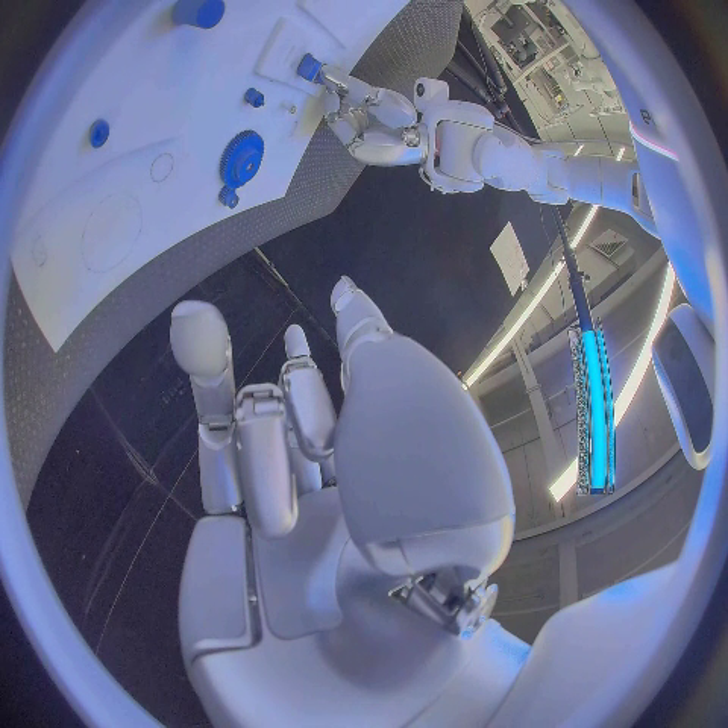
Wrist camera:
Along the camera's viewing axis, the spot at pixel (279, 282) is 97.9 centimeters out.
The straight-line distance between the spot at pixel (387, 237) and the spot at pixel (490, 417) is 245.1 centimeters.
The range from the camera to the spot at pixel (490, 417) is 237.9 centimeters.
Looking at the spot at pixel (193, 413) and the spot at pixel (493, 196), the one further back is the spot at pixel (493, 196).
